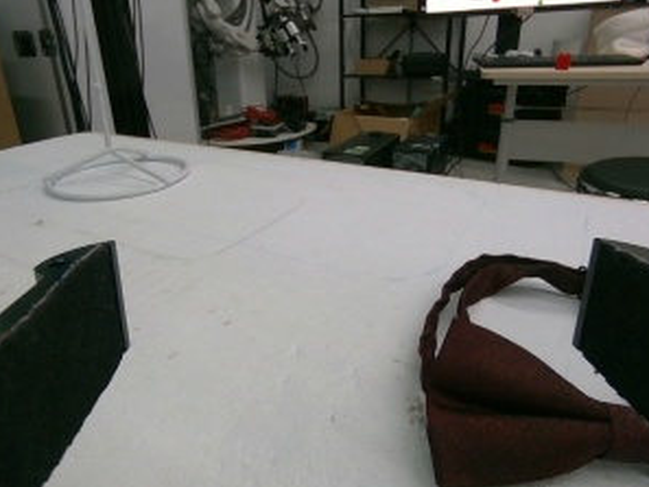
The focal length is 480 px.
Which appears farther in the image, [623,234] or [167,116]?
[167,116]

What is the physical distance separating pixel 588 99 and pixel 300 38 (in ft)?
6.060

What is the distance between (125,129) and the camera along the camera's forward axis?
118.3 centimetres

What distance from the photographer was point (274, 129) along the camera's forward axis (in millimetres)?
3148

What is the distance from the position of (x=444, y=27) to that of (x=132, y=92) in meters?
2.452

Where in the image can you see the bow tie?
[512,405]

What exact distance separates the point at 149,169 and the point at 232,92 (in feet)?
9.598

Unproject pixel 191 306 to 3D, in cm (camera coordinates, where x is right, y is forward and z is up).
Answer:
(-7.0, 24.7, -3.3)

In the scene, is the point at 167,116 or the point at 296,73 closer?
the point at 167,116

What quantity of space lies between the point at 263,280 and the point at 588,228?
222mm

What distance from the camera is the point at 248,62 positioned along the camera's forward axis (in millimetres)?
3203

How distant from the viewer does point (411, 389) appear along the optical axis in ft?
0.623

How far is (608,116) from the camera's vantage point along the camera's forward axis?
2042mm

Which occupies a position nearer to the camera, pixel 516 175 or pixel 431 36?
pixel 516 175

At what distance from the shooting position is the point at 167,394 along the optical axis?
188mm

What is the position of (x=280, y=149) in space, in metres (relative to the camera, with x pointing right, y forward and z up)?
(-0.291, 3.110, 0.618)

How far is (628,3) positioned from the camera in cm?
147.8

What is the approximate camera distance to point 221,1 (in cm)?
287.1
